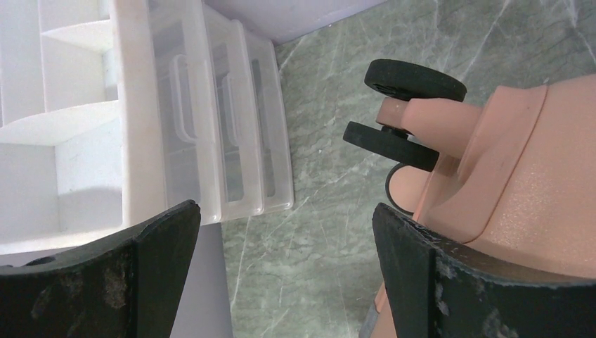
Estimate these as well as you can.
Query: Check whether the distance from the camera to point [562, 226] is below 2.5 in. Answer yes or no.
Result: no
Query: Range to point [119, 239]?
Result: around 3.7 in
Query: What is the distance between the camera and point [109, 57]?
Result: around 10.3 in
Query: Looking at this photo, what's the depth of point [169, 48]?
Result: around 10.5 in
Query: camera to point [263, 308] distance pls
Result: around 17.0 in
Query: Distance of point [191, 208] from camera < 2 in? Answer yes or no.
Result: no
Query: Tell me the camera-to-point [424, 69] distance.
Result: around 5.7 in
